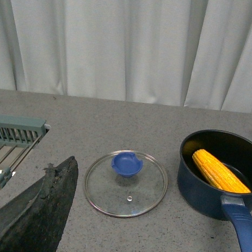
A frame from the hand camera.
<question>How far forward of the tool tip is the corn seen at (220, 170), along the tool axis in cm? Roughly is fine.</question>
<answer>23 centimeters</answer>
<question>State the lateral offset of the corn seen at (220, 170) with respect to the gripper tips. Use cm. Roughly is fine.</question>
<answer>Right 13 centimeters</answer>
<question>how far do the fingers have to go forward to get to the pot seen at (201, 192)
Use cm. Roughly is fine.</question>
<answer>18 centimeters</answer>
<question>What side-to-side motion aligns the claw with the pot seen at (201, 192) in cm? Roughly is fine.</question>
<answer>Right 8 centimeters</answer>
